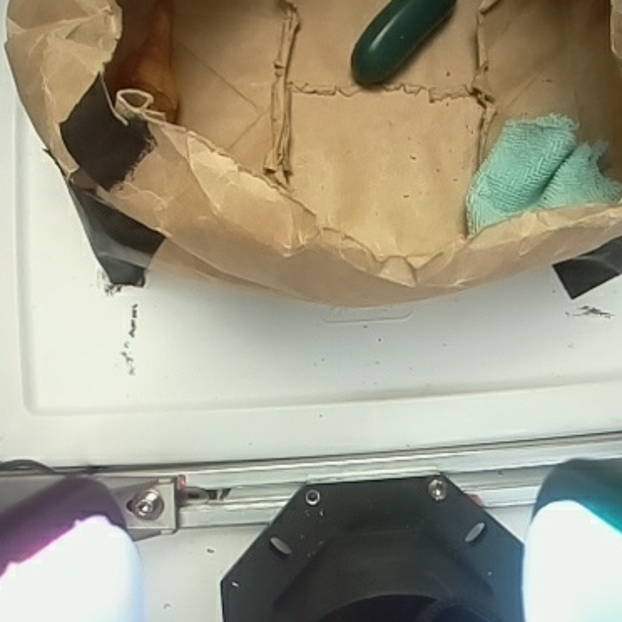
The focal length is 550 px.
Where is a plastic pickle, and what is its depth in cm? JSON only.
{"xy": [405, 29], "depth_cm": 27.4}
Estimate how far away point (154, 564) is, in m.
0.276
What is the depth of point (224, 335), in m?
0.283
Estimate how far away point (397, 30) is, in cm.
27.3
